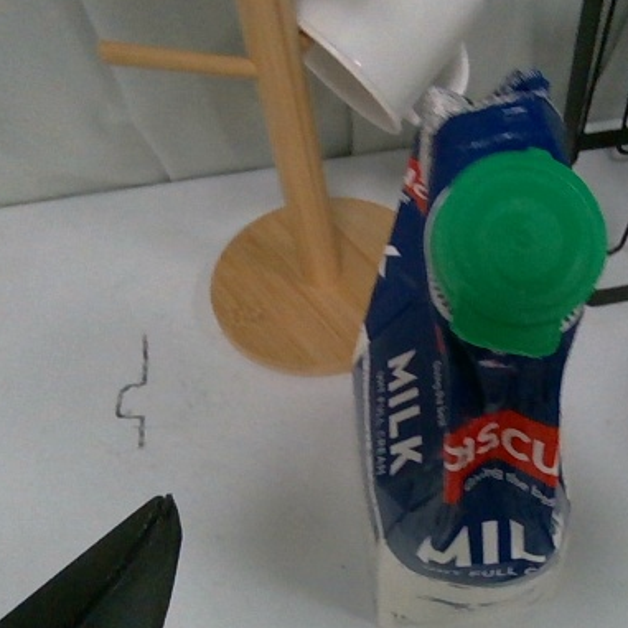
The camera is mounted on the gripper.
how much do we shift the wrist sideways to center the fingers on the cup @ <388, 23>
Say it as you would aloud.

left four millimetres

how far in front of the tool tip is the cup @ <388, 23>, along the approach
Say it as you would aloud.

two hundred eight millimetres

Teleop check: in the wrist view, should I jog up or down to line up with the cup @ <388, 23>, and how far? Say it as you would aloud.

up fifty-seven millimetres

